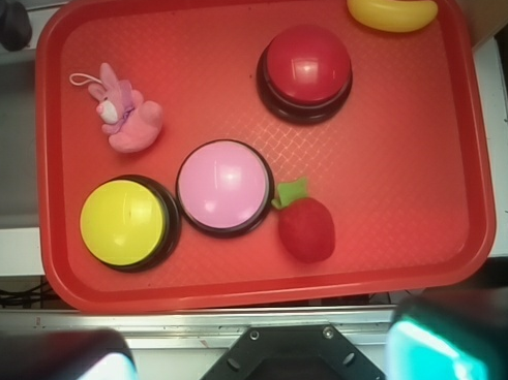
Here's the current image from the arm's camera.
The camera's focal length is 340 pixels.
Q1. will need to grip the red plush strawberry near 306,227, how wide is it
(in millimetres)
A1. 45

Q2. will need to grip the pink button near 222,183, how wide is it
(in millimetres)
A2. 81

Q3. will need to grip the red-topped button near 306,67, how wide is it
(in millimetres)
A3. 79

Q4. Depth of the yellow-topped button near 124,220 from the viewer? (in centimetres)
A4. 28

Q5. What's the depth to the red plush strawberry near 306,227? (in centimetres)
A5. 28

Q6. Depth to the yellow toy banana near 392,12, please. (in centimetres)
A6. 31

